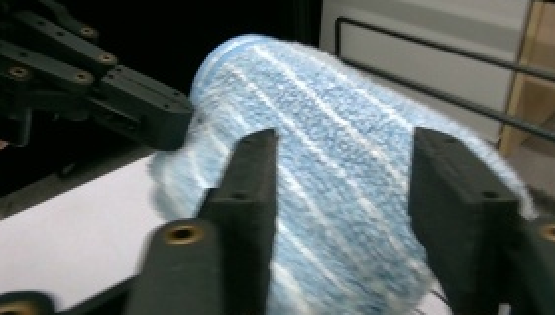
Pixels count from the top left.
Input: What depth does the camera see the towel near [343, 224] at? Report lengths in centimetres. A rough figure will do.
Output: Roughly 15 centimetres from the viewpoint.
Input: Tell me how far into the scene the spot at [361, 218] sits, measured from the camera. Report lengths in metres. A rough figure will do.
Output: Roughly 0.15 metres.
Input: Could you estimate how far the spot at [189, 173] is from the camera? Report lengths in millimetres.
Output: About 195 millimetres from the camera.
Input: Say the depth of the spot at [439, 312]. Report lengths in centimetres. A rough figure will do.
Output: I'd say 39 centimetres.
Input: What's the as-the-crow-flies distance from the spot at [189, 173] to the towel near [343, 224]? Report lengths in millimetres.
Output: I get 77 millimetres.
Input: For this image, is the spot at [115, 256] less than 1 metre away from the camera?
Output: Yes
